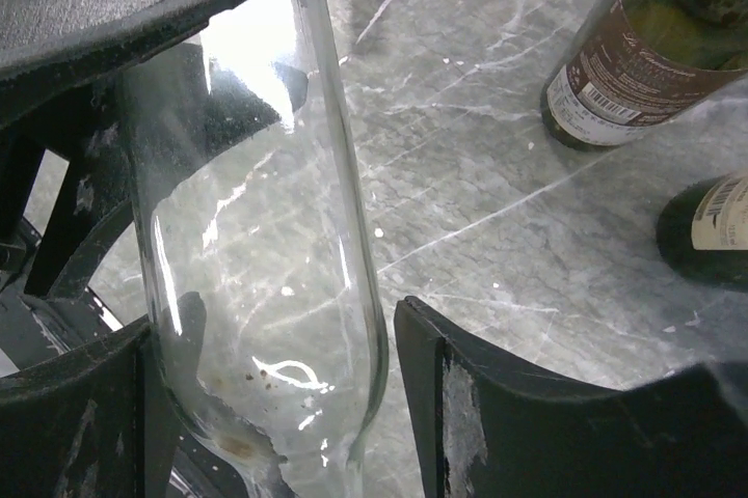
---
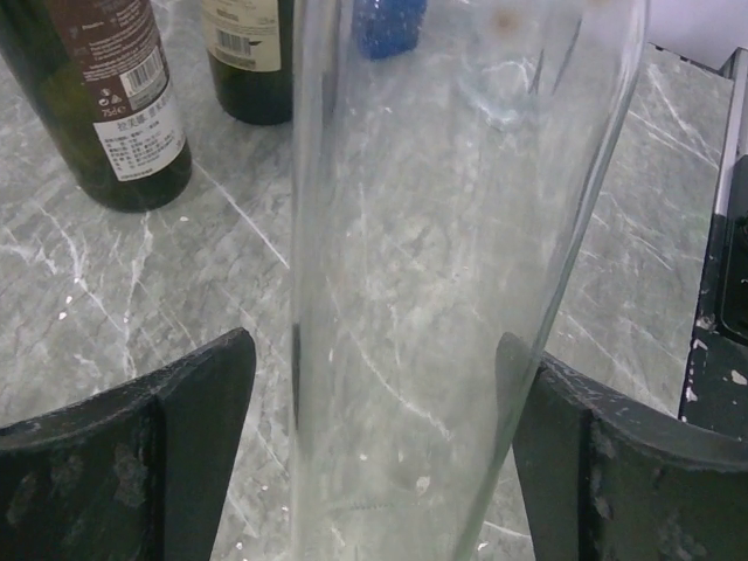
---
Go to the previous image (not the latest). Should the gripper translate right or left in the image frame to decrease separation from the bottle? Right.
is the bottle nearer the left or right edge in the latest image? Left.
